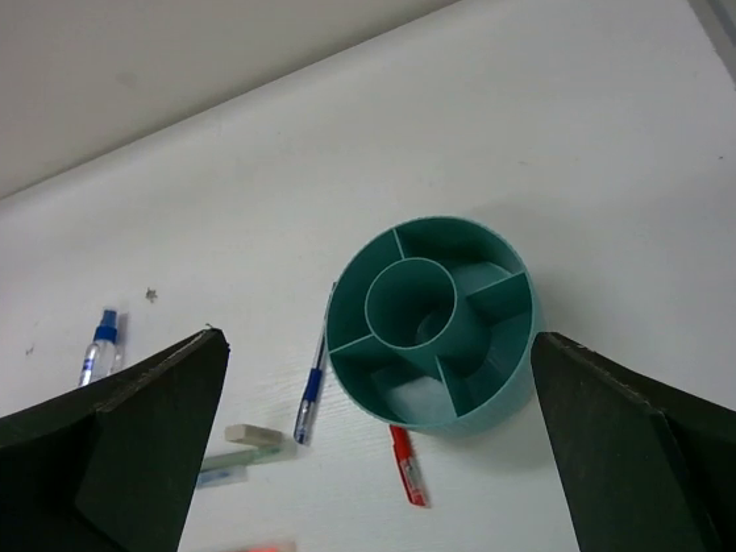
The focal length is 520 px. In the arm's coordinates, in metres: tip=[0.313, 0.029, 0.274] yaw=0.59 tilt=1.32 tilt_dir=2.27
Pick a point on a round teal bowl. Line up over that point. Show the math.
Round teal bowl: at (435, 316)
Where the gripper would land: (528, 447)
Offset right in the picture ≈ -0.054 m
Offset up in the picture ≈ 0.095 m
Picture right, in the arm's axes = (cos(yaw), sin(yaw)) = (cos(0.59), sin(0.59)) = (0.831, 0.556)
Picture up, in the arm's axes = (-sin(yaw), cos(yaw)) = (-0.556, 0.831)
Move = offset right · picture right + offset up · picture up = -0.054 · (0.831, 0.556) + 0.095 · (-0.556, 0.831) = (-0.098, 0.049) m
Goal = tip + move = (0.313, 0.029) + (-0.098, 0.049) = (0.215, 0.078) m
Length of the move = √((-0.098)² + 0.049²) = 0.110 m
Already lined up (within 0.02 m)? 0.110 ≥ 0.02, so no
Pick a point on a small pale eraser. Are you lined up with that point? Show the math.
Small pale eraser: at (246, 435)
Where the gripper would land: (528, 447)
Offset right in the picture ≈ -0.213 m
Offset up in the picture ≈ 0.013 m
Picture right, in the arm's axes = (cos(yaw), sin(yaw)) = (cos(0.59), sin(0.59)) = (0.831, 0.556)
Picture up, in the arm's axes = (-sin(yaw), cos(yaw)) = (-0.556, 0.831)
Move = offset right · picture right + offset up · picture up = -0.213 · (0.831, 0.556) + 0.013 · (-0.556, 0.831) = (-0.184, -0.108) m
Goal = tip + move = (0.313, 0.029) + (-0.184, -0.108) = (0.129, -0.079) m
Length of the move = √((-0.184)² + (-0.108)²) = 0.213 m
Lined up (within 0.02 m)? 0.213 ≥ 0.02, so no
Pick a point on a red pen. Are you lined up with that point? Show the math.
Red pen: at (408, 468)
Where the gripper would land: (528, 447)
Offset right in the picture ≈ -0.091 m
Offset up in the picture ≈ -0.012 m
Picture right, in the arm's axes = (cos(yaw), sin(yaw)) = (cos(0.59), sin(0.59)) = (0.831, 0.556)
Picture up, in the arm's axes = (-sin(yaw), cos(yaw)) = (-0.556, 0.831)
Move = offset right · picture right + offset up · picture up = -0.091 · (0.831, 0.556) + (-0.012) · (-0.556, 0.831) = (-0.069, -0.061) m
Goal = tip + move = (0.313, 0.029) + (-0.069, -0.061) = (0.244, -0.032) m
Length of the move = √((-0.069)² + (-0.061)²) = 0.092 m
Lined up (within 0.02 m)? 0.092 ≥ 0.02, so no
